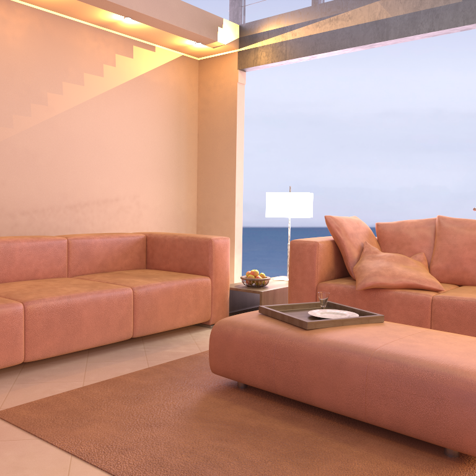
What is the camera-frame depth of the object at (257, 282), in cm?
430.2
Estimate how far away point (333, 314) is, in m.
2.652
